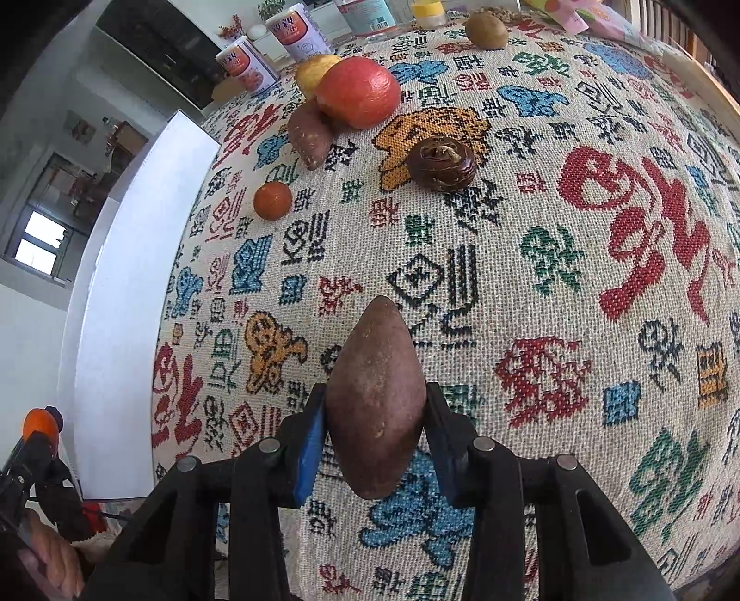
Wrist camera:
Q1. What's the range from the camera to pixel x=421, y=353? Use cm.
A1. 14.0 cm.

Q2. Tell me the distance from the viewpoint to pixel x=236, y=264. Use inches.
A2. 8.6 in.

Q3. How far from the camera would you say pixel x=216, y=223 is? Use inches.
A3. 10.1 in.

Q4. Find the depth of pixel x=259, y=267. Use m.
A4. 0.205 m.

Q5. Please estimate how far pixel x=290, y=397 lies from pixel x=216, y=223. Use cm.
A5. 21.0 cm.

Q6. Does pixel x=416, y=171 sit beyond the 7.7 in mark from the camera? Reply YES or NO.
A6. NO.

